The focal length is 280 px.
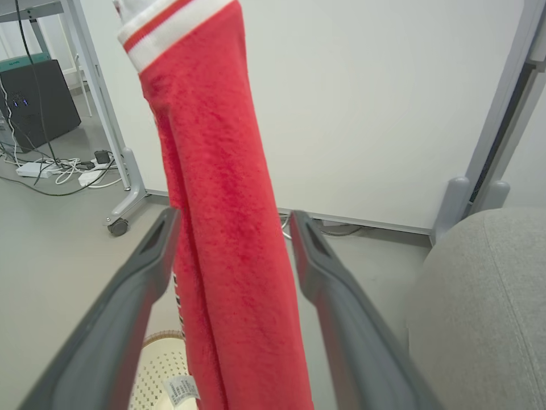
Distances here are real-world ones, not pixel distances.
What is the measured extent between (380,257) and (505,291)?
511mm

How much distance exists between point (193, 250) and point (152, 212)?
3.141ft

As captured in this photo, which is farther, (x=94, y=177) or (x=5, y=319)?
(x=94, y=177)

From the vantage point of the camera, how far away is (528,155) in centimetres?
62.1

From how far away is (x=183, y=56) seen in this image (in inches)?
4.24

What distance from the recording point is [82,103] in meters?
2.191

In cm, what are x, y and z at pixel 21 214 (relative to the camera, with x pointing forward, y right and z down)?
(99.6, -102.5, 4.2)

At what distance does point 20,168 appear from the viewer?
1282 millimetres

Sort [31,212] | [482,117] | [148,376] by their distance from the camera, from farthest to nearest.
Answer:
[31,212] > [482,117] > [148,376]

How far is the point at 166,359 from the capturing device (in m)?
0.464

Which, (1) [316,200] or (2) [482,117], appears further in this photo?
(1) [316,200]

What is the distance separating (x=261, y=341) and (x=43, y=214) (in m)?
1.256

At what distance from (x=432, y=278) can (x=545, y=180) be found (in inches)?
17.08

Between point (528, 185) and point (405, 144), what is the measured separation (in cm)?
27.5

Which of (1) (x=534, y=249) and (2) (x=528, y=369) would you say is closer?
(2) (x=528, y=369)

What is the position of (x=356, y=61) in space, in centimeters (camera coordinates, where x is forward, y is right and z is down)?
(59.9, 17.4, -30.1)

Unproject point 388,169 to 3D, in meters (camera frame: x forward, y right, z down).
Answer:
(0.719, 0.279, -0.086)

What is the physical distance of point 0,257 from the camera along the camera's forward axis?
80.1 cm

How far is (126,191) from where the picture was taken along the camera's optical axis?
1.127 m

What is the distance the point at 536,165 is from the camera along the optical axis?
628 millimetres

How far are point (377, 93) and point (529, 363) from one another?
53.1cm

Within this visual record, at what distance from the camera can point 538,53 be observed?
0.519m

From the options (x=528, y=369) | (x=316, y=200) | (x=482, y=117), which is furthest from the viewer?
(x=316, y=200)
